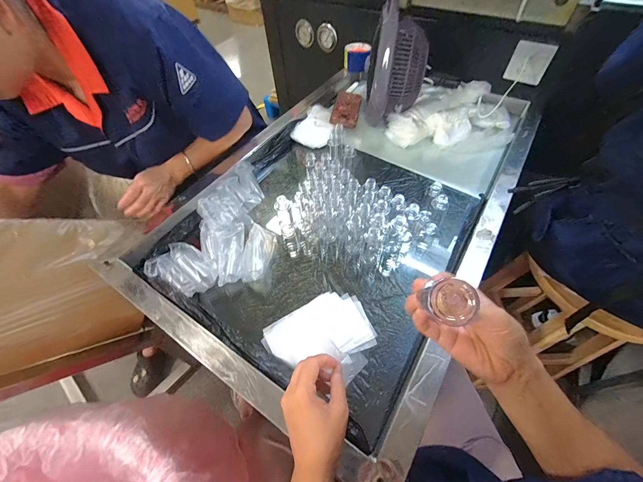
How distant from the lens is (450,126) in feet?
2.34

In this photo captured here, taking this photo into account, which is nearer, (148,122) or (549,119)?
(148,122)

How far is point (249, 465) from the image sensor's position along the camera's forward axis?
50.9 cm

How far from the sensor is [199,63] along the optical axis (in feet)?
1.83

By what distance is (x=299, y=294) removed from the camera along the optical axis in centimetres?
52.7

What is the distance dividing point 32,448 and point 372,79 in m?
0.98

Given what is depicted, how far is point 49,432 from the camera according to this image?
43.3 centimetres

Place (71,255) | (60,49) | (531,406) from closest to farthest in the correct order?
(531,406)
(60,49)
(71,255)

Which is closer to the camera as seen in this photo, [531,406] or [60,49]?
[531,406]

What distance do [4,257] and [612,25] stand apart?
1222 millimetres

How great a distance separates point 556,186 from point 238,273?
22.80 inches

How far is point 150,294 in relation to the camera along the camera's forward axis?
46.2cm

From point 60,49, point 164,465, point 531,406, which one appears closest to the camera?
point 531,406

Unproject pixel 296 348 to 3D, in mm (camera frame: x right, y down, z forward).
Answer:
(-39, 169, 439)

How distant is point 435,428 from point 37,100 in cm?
95.6

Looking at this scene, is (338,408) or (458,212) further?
(458,212)

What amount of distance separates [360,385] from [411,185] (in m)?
0.45

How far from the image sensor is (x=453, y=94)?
2.578 feet

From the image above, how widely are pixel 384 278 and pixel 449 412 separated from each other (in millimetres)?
265

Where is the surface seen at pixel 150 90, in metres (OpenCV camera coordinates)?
(-0.315, -0.277, 0.517)

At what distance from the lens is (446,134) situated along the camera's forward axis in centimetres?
71.4

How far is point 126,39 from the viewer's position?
0.47 m

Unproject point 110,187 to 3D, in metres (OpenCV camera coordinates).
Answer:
(-0.638, -0.161, 0.848)
